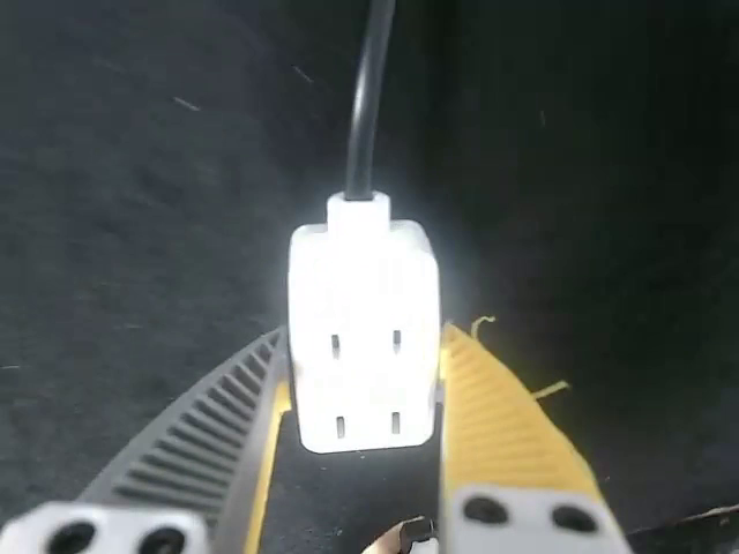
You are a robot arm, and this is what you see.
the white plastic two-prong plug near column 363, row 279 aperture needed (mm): 34
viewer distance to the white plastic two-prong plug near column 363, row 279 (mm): 114
